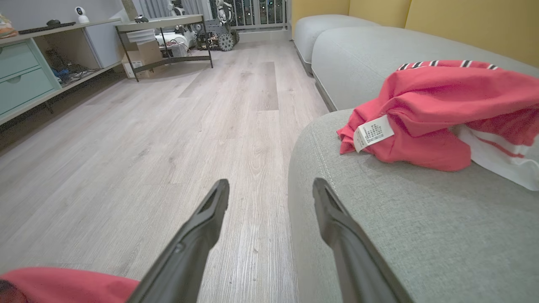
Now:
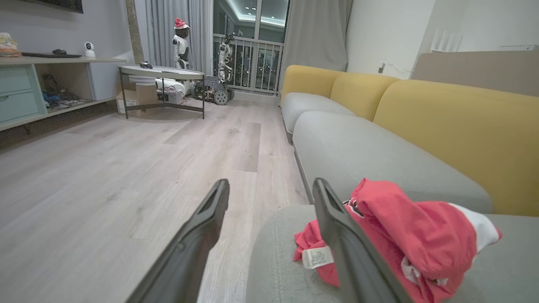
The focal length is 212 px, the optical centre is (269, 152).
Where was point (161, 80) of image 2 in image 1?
[160, 36]
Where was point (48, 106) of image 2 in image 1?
[60, 81]
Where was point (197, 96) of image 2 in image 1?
[201, 46]
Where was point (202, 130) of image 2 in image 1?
[214, 78]
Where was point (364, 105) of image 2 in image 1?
[392, 12]
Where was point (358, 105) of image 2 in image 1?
[384, 14]
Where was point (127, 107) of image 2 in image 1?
[135, 70]
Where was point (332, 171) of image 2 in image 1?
[364, 83]
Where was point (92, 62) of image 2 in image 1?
[88, 26]
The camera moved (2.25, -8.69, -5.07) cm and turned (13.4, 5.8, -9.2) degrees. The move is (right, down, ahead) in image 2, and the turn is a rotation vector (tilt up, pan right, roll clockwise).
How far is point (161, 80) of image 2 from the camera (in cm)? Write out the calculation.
In image 1: (160, 36)
Lens distortion: small
With the camera's turn undone = (160, 36) rotated by (-13.4, -5.8, 9.2) degrees = (160, 74)
Parallax in y = 74 - 80 = -6 px, too small to triangulate
Depth by eye ≈ 255.4 cm
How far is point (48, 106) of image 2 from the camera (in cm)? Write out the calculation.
In image 1: (60, 81)
Lens distortion: too large to triangulate
Depth by eye ≈ 149.8 cm
